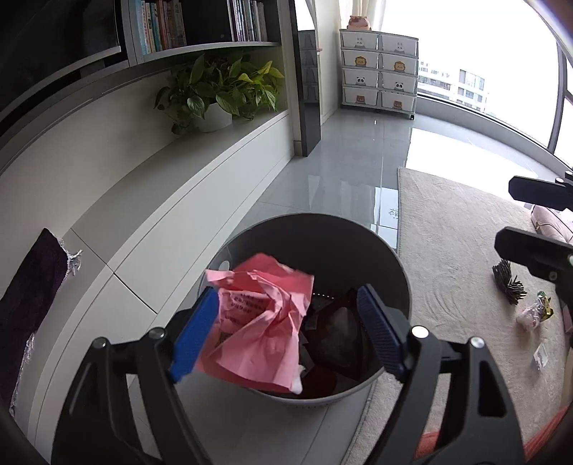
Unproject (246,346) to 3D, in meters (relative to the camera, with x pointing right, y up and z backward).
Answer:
(-0.024, -0.067, -0.115)

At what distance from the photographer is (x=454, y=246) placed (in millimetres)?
538

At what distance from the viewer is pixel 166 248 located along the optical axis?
1.446ft

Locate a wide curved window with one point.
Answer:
(476, 57)

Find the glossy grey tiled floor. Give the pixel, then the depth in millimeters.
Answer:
[343,167], 918 millimeters

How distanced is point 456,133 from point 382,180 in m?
1.32

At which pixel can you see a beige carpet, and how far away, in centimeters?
(455, 286), 45.0 centimeters

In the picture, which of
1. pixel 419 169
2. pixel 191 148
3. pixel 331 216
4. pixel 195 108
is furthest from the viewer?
pixel 419 169

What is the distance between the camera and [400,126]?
1333mm

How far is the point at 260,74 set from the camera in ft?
2.00

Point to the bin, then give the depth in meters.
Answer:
(397,266), 0.214 meters

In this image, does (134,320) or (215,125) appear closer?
(134,320)

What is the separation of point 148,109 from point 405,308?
874 millimetres

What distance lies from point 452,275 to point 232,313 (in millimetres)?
597

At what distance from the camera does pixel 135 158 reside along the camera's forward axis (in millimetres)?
592

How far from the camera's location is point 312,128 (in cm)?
98.6

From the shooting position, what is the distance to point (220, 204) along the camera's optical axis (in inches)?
23.68

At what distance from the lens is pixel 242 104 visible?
61.3 cm

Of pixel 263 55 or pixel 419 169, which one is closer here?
pixel 263 55

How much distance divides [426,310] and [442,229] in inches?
12.25

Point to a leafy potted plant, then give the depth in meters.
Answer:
(218, 93), 0.534 meters

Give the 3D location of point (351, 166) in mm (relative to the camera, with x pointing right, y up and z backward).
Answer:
(284, 292, -922)
